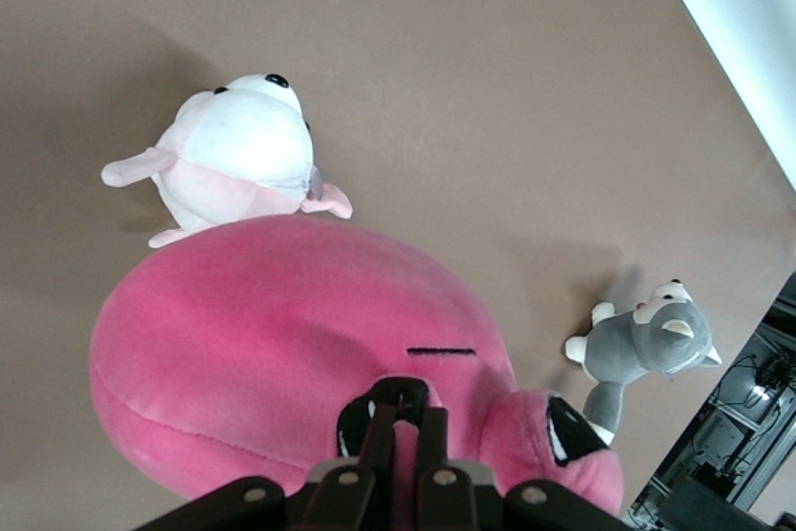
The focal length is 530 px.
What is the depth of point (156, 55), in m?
0.435
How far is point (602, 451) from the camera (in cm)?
17.0
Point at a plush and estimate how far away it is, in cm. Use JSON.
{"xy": [244, 347], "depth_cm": 18.3}
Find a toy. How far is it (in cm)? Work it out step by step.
Pixel: (663, 339)
Opposite edges: (594, 380), (696, 307)
Apparent span = √((696 − 594)² + (380 − 307)²) = 125 px
Physical span ≈ 18.3 cm
Distance = focal length × physical span ÷ apparent span = 530 × 18.3 ÷ 125 = 77.6 cm
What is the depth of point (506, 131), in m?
0.631
